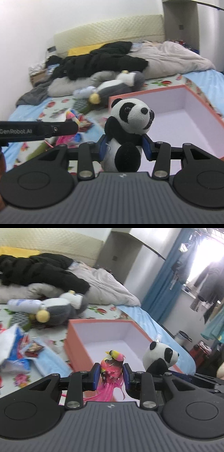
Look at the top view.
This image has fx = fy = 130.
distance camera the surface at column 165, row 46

about 112.5 cm

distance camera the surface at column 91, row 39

about 179.7 cm

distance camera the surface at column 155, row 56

about 91.1 cm

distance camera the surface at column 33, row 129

about 10.5 cm

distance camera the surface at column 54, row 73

about 109.6 cm

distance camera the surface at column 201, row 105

about 34.7 cm

